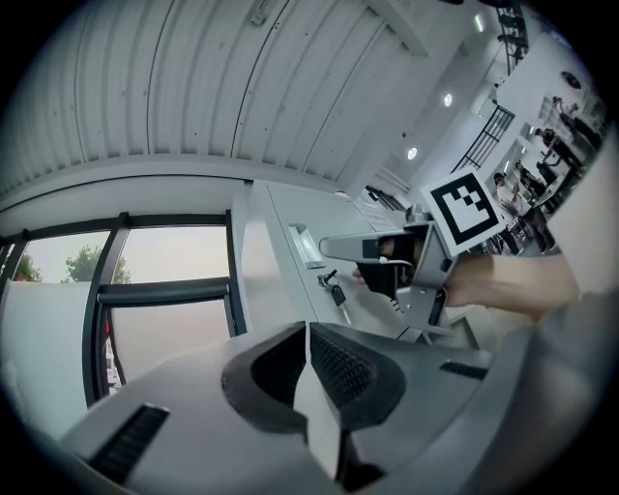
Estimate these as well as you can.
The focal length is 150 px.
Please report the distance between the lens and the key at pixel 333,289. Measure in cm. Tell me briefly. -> Looking through the camera, the key at pixel 333,289 is about 22.5 centimetres away.
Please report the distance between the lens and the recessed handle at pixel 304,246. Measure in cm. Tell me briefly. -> Looking through the camera, the recessed handle at pixel 304,246 is about 27.6 centimetres away.
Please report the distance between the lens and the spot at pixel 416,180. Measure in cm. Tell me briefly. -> Looking through the camera, the spot at pixel 416,180 is about 511.9 centimetres away.
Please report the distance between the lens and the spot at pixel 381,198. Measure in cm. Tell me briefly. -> Looking through the camera, the spot at pixel 381,198 is about 467.0 centimetres away.
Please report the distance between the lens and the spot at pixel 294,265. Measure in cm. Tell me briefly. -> Looking through the camera, the spot at pixel 294,265 is about 24.0 centimetres away.
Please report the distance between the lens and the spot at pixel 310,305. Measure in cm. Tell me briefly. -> Looking through the camera, the spot at pixel 310,305 is about 20.6 centimetres away.
